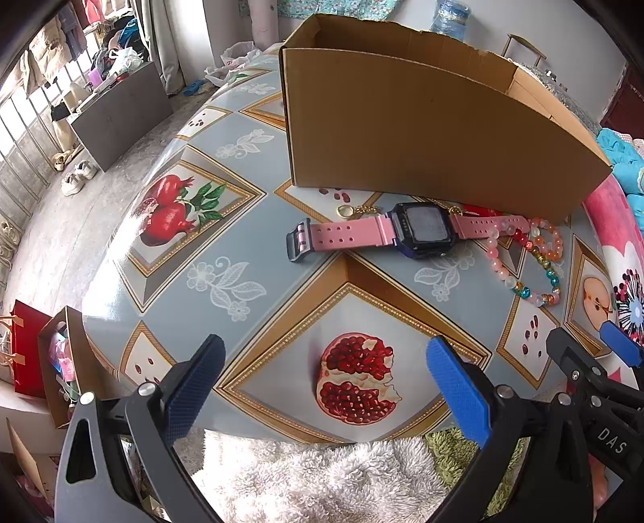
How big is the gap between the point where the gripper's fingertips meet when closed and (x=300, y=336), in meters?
0.017

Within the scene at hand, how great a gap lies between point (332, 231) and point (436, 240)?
0.071 metres

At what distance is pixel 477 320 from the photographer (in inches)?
5.73

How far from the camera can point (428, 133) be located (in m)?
0.127

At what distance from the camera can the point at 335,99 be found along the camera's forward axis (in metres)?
0.115

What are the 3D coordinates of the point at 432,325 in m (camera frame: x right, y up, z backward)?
(0.071, -0.035, -0.145)

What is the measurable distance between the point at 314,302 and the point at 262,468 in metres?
0.135

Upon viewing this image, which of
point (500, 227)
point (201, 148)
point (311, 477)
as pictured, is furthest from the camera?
point (201, 148)

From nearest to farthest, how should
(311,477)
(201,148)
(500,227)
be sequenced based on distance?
1. (311,477)
2. (500,227)
3. (201,148)

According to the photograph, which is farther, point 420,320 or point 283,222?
point 283,222

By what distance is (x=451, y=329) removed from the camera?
0.471 feet

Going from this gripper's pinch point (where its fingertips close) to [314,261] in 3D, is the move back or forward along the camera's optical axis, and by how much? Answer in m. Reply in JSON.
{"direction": "forward", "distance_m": 0.032}

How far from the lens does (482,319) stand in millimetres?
146

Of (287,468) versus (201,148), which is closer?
(287,468)

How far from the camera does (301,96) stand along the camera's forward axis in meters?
0.114

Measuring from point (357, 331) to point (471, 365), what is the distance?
0.252 feet

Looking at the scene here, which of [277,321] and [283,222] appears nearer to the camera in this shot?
[277,321]

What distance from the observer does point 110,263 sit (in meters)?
0.162

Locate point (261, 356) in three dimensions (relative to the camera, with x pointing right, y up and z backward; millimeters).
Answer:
(-36, -50, -137)

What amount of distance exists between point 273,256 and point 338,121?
0.097 metres

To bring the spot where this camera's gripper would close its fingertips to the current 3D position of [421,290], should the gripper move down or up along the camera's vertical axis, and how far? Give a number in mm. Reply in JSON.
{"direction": "up", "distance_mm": 22}

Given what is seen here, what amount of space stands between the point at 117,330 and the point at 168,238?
8.6 cm

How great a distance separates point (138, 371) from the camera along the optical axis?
134 millimetres

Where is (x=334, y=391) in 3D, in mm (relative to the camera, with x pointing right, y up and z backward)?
(7, -70, -132)

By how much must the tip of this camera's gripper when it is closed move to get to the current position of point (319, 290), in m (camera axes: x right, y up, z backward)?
(-0.001, 0.023, -0.024)

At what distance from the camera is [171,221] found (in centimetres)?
17.5

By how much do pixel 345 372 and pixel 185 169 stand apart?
0.224 m
